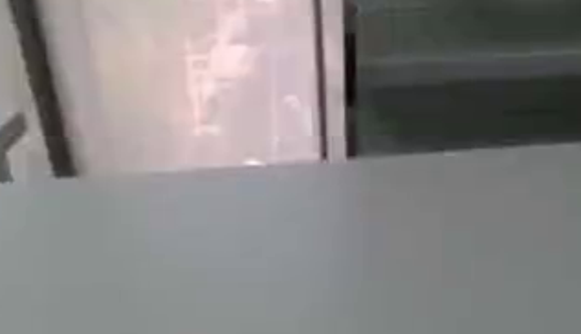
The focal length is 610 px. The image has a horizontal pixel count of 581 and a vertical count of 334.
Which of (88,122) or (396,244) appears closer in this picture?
(396,244)

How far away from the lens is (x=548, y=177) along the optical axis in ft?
1.321

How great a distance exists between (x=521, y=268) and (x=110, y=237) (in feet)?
0.770

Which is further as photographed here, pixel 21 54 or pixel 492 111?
pixel 21 54

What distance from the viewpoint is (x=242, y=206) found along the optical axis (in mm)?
391

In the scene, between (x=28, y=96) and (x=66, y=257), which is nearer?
(x=66, y=257)

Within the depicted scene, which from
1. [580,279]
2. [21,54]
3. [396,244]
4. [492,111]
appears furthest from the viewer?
[21,54]

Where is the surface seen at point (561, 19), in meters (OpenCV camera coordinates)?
(0.525, -0.284, 1.164)

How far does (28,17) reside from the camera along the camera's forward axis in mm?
1518

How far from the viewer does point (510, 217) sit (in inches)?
13.96

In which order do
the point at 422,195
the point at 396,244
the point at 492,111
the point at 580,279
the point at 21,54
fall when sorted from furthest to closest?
the point at 21,54 > the point at 492,111 > the point at 422,195 > the point at 396,244 > the point at 580,279

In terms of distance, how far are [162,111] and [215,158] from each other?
0.601 ft

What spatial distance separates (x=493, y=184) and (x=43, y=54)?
1401 millimetres

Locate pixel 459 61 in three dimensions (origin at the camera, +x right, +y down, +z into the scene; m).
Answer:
(0.269, -0.166, 0.964)

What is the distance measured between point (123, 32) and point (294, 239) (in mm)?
1315

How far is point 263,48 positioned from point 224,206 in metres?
1.183

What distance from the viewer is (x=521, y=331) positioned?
0.258m

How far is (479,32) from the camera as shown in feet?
3.651

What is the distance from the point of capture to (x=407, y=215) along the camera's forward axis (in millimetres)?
366

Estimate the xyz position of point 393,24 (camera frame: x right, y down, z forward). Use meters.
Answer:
(0.200, -0.272, 1.187)

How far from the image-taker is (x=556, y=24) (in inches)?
44.78

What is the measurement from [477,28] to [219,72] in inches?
26.69

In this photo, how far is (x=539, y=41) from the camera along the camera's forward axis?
3.413 feet
